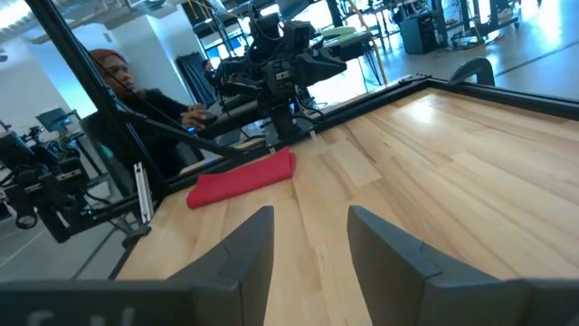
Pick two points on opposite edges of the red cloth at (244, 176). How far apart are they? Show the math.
Physical span: about 24.9 cm
Opposite edges: (187, 195), (295, 160)
Span in pixels = sqrt((295 - 187)^2 + (195 - 160)^2) = 114 px
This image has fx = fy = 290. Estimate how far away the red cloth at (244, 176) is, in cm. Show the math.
Depth = focal length * physical span / span in pixels = 290 * 24.9 / 114 = 63.3 cm
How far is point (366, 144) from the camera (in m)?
0.572
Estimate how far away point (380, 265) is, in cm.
7.8
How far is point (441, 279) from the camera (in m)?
0.057
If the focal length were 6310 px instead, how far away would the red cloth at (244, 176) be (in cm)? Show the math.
Depth = focal length * physical span / span in pixels = 6310 * 24.9 / 114 = 1378.2 cm
